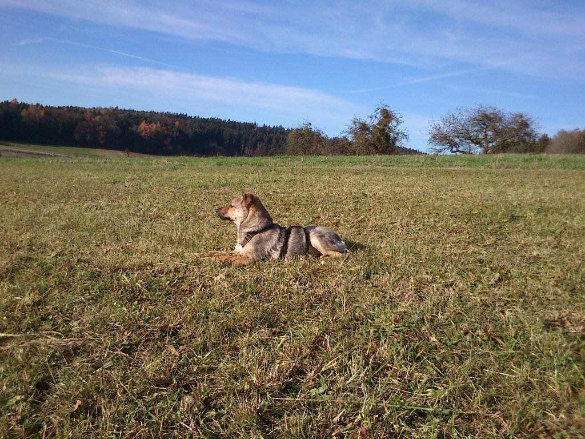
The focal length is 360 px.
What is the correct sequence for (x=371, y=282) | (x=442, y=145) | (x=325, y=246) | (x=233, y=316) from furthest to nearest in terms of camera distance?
(x=442, y=145) → (x=325, y=246) → (x=371, y=282) → (x=233, y=316)

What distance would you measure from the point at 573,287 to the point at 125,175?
61.3 ft

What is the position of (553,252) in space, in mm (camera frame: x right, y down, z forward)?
(4801, 605, 6641)

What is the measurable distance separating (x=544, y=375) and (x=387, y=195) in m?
10.00

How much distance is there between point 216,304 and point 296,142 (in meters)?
65.0

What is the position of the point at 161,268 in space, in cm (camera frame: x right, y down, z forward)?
(-196, 74, 543)

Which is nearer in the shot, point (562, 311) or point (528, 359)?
point (528, 359)

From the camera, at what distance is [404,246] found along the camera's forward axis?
22.5 feet

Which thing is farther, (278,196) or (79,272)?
(278,196)

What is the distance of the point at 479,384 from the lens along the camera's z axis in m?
3.05

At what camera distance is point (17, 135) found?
79.6m

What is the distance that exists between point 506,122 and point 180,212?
61.1 m

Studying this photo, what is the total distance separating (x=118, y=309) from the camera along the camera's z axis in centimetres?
418

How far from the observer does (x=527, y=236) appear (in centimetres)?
782

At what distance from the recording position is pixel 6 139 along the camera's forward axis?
77750 millimetres

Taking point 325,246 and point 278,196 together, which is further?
point 278,196

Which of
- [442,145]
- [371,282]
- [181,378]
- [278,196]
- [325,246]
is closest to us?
[181,378]

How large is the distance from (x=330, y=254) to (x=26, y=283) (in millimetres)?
4439

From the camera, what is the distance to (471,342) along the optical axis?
3.66 m

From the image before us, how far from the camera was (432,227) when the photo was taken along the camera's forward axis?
8.49 meters

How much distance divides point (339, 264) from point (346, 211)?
4.70m

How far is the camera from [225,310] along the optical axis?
422cm

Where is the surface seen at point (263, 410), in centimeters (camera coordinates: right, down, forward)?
(-23, 147, 279)
